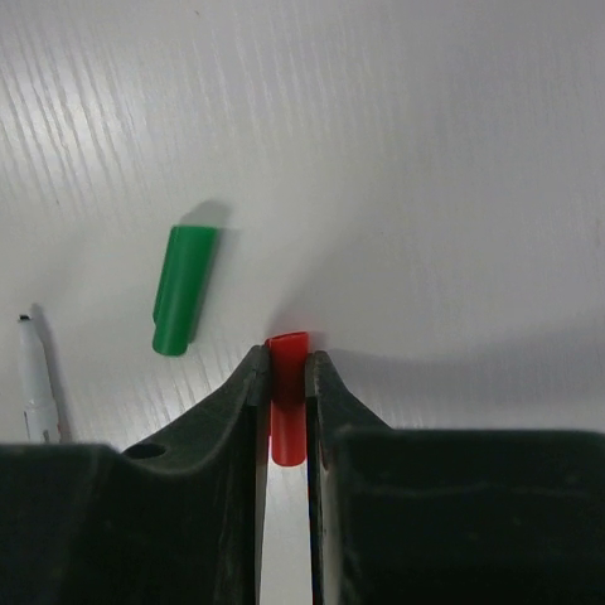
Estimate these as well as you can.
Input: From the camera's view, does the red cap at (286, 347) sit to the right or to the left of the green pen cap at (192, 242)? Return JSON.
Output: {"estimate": "right"}
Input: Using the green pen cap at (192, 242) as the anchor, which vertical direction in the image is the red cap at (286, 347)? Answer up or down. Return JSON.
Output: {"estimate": "down"}
